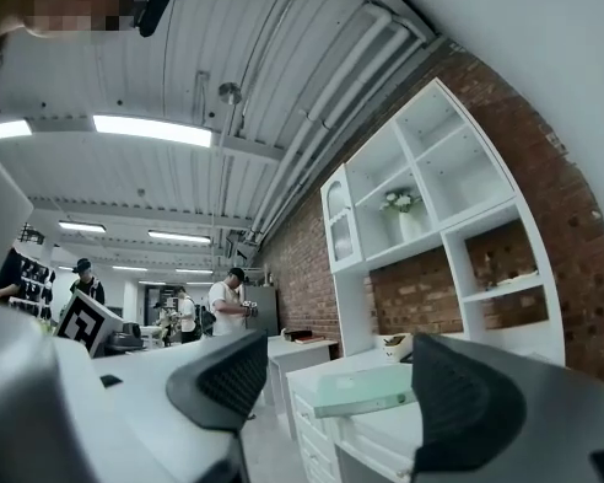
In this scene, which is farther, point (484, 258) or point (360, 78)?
point (360, 78)

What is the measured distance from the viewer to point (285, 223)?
305.0 centimetres

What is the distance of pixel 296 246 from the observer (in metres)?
2.52

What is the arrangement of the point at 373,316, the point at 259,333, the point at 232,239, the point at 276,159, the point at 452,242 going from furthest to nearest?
the point at 232,239
the point at 276,159
the point at 373,316
the point at 452,242
the point at 259,333

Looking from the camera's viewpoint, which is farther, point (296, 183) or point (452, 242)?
point (296, 183)

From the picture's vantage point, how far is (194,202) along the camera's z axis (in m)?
3.12

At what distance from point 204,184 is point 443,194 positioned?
3.05 meters

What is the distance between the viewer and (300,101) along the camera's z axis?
1.61 m

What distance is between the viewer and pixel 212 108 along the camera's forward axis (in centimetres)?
162.3

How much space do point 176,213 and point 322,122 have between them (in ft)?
10.32

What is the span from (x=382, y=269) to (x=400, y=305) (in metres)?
0.27

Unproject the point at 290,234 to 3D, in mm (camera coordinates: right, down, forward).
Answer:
(-175, -109, 2779)

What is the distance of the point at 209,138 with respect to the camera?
1.53 metres

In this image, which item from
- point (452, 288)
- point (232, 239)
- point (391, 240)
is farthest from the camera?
point (232, 239)

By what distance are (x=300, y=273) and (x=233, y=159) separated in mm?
1731

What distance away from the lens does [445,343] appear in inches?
2.15

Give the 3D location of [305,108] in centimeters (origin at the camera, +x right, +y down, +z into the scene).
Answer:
(-1.0, -136.3, 168.8)

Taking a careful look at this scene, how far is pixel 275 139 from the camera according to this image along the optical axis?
2.06m

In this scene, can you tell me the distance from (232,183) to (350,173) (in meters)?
2.23

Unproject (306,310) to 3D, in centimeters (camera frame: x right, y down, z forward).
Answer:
(3.7, 80.5, 210.0)

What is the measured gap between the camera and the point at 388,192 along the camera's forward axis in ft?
2.82

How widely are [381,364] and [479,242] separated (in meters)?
0.73

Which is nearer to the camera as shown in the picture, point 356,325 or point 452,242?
point 452,242
